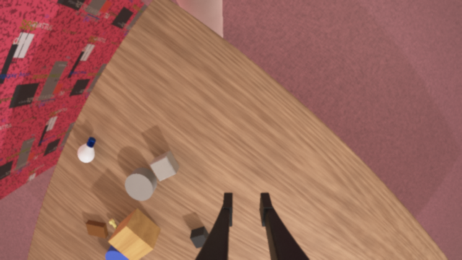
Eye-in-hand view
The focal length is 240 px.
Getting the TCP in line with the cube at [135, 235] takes 15.0cm to the left and 12.1cm down.
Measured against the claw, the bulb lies left.
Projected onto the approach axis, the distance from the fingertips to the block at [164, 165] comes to 12.2cm.
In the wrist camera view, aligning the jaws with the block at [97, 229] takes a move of 24.3cm to the left and 14.9cm down.
